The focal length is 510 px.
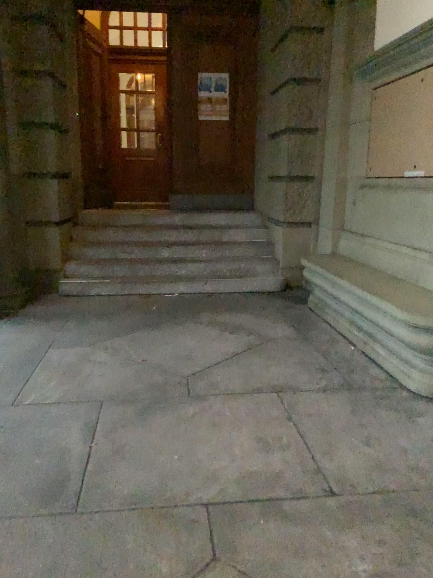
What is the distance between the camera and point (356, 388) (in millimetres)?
3060

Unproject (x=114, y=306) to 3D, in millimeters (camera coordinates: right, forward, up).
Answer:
(-978, 4904, -162)

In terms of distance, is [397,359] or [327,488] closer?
[327,488]

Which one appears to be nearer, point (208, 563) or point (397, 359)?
point (208, 563)

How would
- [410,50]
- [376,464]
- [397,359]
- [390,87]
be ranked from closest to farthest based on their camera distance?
[376,464], [397,359], [410,50], [390,87]

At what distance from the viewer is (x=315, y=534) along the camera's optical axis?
1.81 m

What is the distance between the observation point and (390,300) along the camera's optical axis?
316cm

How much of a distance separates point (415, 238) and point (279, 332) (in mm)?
1252

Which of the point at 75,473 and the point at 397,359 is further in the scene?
the point at 397,359

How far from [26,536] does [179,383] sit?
142 centimetres

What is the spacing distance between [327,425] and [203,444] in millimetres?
653

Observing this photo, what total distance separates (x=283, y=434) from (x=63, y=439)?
1.05 m

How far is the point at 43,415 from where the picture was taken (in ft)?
8.82

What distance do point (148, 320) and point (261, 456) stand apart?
234cm

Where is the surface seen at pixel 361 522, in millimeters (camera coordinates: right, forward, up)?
(524, 1875, -841)

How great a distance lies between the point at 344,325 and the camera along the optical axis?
4156 mm

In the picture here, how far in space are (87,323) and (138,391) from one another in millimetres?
1548

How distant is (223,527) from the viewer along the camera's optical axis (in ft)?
6.04

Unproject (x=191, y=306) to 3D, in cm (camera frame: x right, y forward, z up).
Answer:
(-24, 493, -16)

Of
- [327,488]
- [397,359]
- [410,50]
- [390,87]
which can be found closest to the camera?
[327,488]

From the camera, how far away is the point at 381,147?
172 inches

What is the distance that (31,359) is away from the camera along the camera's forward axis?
3.51 meters

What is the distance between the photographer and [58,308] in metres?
4.81
